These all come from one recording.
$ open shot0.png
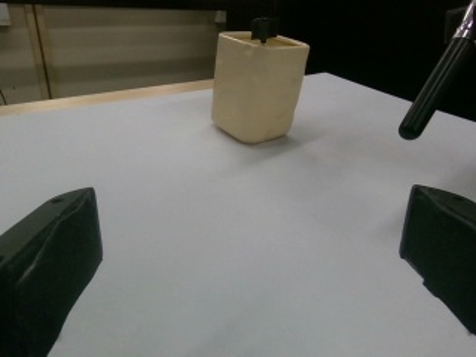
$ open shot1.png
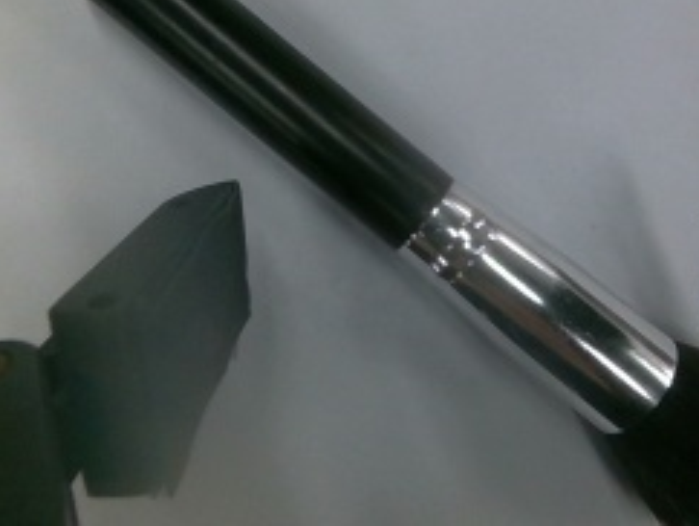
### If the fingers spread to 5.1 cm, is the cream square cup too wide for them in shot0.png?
Yes.

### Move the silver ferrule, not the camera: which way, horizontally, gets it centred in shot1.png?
Left.

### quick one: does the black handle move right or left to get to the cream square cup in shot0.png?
Left.

